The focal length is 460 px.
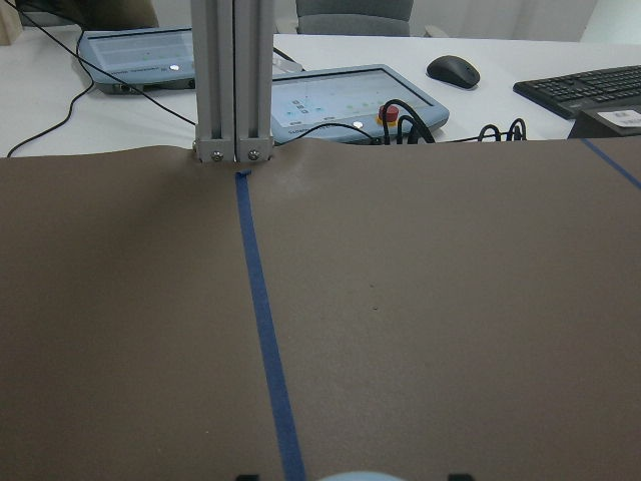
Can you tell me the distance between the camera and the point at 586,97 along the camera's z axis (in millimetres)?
850

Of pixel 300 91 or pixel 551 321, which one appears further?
pixel 300 91

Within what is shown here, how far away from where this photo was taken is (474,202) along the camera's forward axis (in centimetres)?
41.4

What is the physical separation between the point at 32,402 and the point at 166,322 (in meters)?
0.079

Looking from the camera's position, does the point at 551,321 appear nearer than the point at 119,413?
No

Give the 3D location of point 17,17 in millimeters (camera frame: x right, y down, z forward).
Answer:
(-562, -418, 856)

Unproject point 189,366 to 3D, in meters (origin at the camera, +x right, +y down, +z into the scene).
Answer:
(-0.074, 0.070, 0.263)

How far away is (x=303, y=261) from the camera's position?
33.7 centimetres

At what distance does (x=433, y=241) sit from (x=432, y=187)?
0.076 m

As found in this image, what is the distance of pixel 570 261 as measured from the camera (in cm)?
36.5

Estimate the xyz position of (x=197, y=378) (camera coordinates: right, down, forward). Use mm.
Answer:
(-68, 75, 258)

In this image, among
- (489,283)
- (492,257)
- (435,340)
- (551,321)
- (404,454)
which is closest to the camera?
(404,454)

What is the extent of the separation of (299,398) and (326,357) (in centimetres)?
3.1

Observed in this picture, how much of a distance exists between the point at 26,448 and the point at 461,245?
0.307 metres

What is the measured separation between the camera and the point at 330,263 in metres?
0.338

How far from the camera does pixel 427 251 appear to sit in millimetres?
358

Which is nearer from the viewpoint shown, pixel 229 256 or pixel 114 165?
pixel 229 256

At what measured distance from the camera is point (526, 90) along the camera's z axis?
0.867 m

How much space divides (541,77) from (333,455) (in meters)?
0.955

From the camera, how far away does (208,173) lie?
0.406 meters

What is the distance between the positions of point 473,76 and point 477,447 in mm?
785

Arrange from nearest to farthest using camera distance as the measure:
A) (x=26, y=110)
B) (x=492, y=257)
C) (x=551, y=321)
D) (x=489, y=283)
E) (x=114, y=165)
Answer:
1. (x=551, y=321)
2. (x=489, y=283)
3. (x=492, y=257)
4. (x=114, y=165)
5. (x=26, y=110)

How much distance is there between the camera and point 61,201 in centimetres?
36.2
